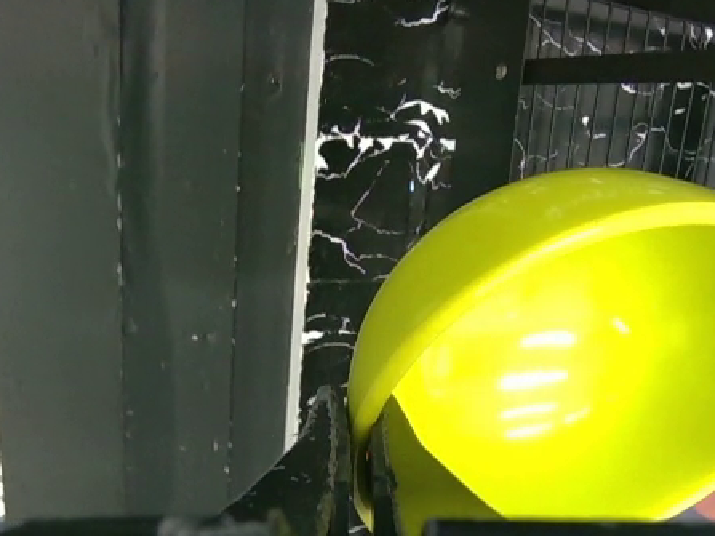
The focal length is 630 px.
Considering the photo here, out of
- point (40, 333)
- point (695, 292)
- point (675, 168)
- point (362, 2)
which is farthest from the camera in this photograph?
point (675, 168)

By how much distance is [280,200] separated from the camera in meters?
0.348

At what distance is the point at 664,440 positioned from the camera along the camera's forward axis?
17.1 centimetres

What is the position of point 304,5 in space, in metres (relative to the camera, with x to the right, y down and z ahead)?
(-0.027, -0.135, 0.333)

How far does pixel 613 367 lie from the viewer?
179 millimetres

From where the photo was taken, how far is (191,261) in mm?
329

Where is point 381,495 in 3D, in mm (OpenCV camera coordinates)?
(3, 30, 81)

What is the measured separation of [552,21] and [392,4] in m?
0.116

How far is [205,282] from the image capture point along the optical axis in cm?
33.5

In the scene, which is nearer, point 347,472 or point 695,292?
point 347,472

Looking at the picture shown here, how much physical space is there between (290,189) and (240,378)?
111mm

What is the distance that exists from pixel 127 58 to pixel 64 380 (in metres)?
0.158

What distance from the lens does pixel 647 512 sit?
6.46 inches

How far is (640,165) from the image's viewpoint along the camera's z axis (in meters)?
0.467

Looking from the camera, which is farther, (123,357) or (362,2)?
(362,2)

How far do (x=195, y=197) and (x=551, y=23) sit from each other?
0.249 meters

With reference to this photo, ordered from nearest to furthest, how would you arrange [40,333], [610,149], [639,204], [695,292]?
[639,204] < [695,292] < [40,333] < [610,149]

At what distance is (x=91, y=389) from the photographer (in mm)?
318

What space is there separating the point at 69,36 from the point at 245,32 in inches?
3.24

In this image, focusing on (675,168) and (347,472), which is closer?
(347,472)

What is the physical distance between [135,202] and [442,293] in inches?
9.30

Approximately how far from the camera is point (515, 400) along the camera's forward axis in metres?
0.180

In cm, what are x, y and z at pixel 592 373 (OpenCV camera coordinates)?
(6.9, 3.1, 18.0)
